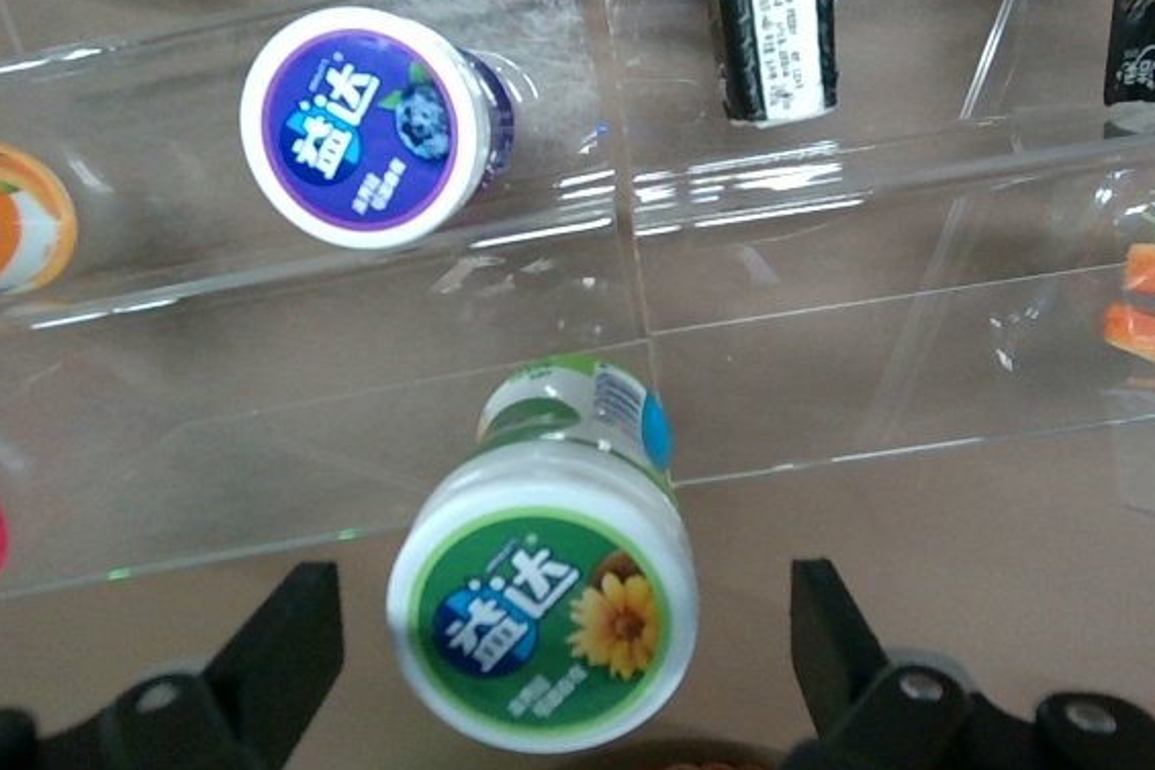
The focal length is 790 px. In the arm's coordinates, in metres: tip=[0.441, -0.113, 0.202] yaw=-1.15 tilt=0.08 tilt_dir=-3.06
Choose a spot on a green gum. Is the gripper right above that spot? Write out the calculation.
Green gum: pixel (544, 593)
Where the gripper would land: (573, 569)
Offset right in the picture ≈ -0.003 m
Offset up in the picture ≈ 0.007 m (as if seen from straight overhead; perspective puts the point's pixel below the landing spot)
Picture right, in the arm's axes = (cos(yaw), sin(yaw)) = (cos(-1.15), sin(-1.15)) = (0.408, -0.913)
Picture up, in the arm's axes = (-sin(yaw), cos(yaw)) = (0.913, 0.408)
Move = offset right × picture right + offset up × picture up = -0.003 × (0.408, -0.913) + 0.007 × (0.913, 0.408) = (0.005, 0.006) m
Target = tip + move = (0.441, -0.113) + (0.005, 0.006) = (0.446, -0.107) m
Distance to move = √(0.005² + 0.006²) = 0.008 m
Lined up (within 0.02 m)? 0.008 < 0.02, so yes
